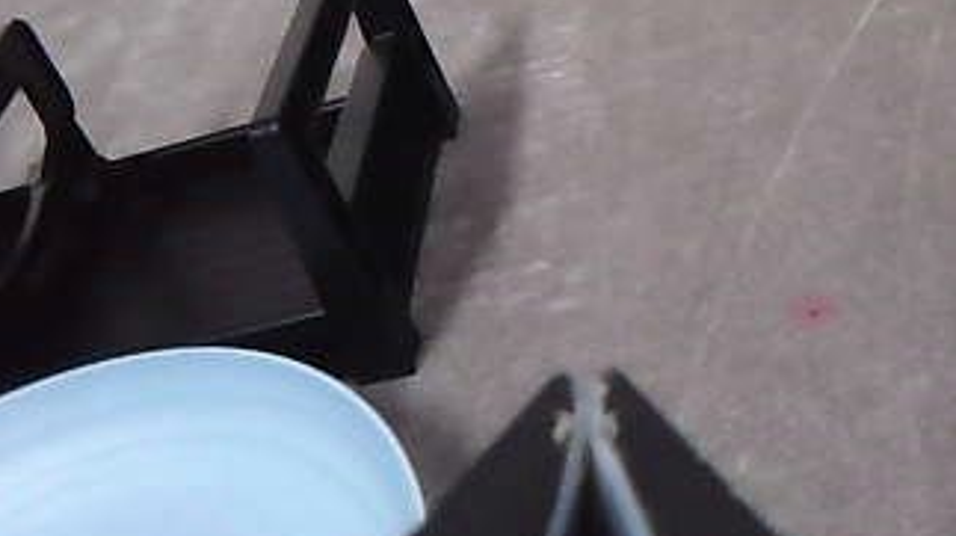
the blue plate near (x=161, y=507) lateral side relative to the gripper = left
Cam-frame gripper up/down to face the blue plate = down
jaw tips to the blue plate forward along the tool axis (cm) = 15.4
